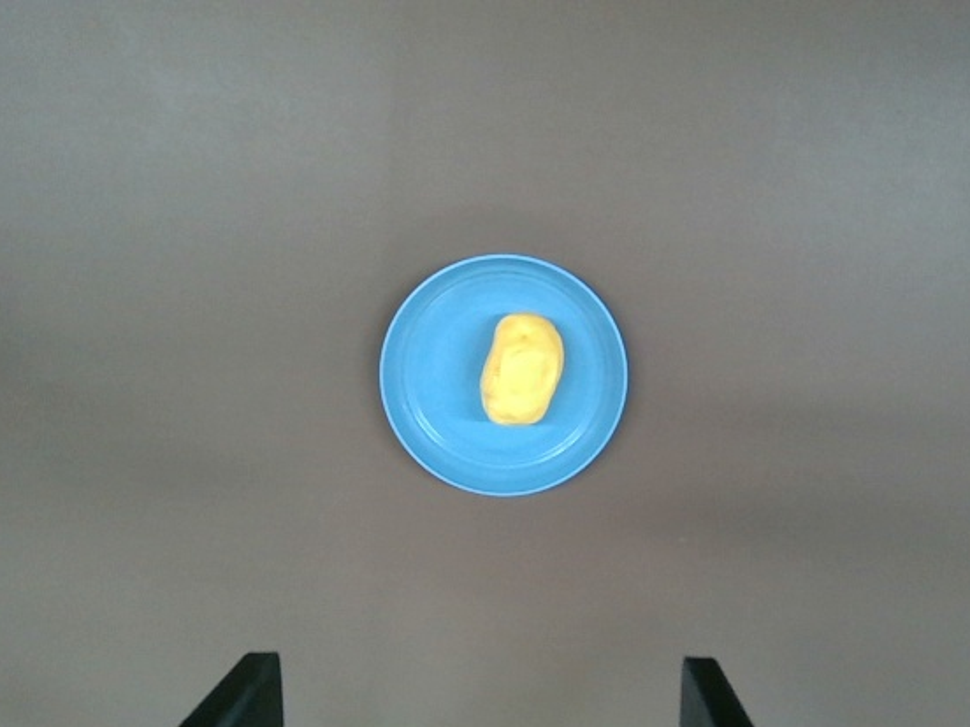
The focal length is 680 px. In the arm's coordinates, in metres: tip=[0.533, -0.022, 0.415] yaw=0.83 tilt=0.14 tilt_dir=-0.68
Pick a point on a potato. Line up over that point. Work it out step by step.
Potato: at (522, 367)
Where the gripper would land: (509, 381)
Offset right in the image ≈ 0.010 m
Offset up in the image ≈ 0.010 m
Image right, in the arm's axes = (cos(yaw), sin(yaw)) = (cos(0.83), sin(0.83)) = (0.675, 0.738)
Image up, in the arm's axes = (-sin(yaw), cos(yaw)) = (-0.738, 0.675)
Move = offset right × image right + offset up × image up = 0.010 × (0.675, 0.738) + 0.010 × (-0.738, 0.675) = (-0.001, 0.014) m
New position = tip + move = (0.533, -0.022) + (-0.001, 0.014) = (0.532, -0.008) m
Distance to move = √((-0.001)² + 0.014²) = 0.014 m
Lined up before the move (within 0.02 m)? 0.014 < 0.02, so yes
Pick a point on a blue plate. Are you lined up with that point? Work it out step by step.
Blue plate: at (441, 332)
Where the gripper would land: (509, 381)
Offset right in the image ≈ -0.055 m
Offset up in the image ≈ 0.031 m
Image right, in the arm's axes = (cos(yaw), sin(yaw)) = (cos(0.83), sin(0.83)) = (0.675, 0.738)
Image up, in the arm's axes = (-sin(yaw), cos(yaw)) = (-0.738, 0.675)
Move = offset right × image right + offset up × image up = -0.055 × (0.675, 0.738) + 0.031 × (-0.738, 0.675) = (-0.060, -0.020) m
New position = tip + move = (0.533, -0.022) + (-0.060, -0.020) = (0.473, -0.042) m
Distance to move = √((-0.060)² + (-0.020)²) = 0.063 m
Lined up (within 0.02 m)? 0.063 ≥ 0.02, so no
